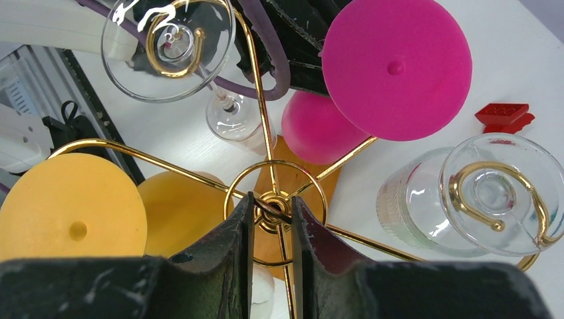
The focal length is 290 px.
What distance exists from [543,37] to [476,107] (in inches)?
6.32

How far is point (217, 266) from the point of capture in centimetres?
6.2

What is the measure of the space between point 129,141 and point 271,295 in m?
0.37

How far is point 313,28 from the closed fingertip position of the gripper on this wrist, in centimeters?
9.5

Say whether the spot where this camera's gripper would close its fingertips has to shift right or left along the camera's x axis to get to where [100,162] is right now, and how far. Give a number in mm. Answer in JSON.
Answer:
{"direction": "left", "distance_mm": 86}

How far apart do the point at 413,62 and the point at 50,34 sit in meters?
0.25

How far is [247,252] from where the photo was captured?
112 millimetres

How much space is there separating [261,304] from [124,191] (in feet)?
1.25

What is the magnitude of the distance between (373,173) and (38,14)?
0.43 meters

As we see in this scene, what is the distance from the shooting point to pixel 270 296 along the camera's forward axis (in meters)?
0.45

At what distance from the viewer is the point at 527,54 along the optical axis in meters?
0.46

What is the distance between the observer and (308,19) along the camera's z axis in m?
0.15

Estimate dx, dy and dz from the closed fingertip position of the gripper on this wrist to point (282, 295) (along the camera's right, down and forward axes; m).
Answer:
(0.004, 0.191, 0.302)

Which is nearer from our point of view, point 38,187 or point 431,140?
point 38,187

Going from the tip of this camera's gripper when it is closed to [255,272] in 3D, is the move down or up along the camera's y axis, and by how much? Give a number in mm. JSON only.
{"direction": "down", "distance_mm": 156}

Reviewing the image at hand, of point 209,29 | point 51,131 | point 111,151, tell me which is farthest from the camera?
point 111,151

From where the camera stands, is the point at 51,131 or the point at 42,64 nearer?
the point at 51,131

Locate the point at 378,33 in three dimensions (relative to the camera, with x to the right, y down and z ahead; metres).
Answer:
(0.046, -0.062, 0.137)

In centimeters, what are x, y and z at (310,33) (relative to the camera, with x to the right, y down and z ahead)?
(1.5, -6.9, 15.4)

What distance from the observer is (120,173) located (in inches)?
5.47

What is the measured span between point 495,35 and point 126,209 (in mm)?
594

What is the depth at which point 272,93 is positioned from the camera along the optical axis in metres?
0.20

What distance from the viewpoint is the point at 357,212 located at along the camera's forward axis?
0.46 meters

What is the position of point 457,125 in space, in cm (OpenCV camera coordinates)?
(28.2, -5.7, 45.9)

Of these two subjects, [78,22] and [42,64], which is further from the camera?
[42,64]

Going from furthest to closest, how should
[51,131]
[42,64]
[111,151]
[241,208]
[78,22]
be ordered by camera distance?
[42,64], [111,151], [51,131], [78,22], [241,208]

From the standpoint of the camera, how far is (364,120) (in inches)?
5.23
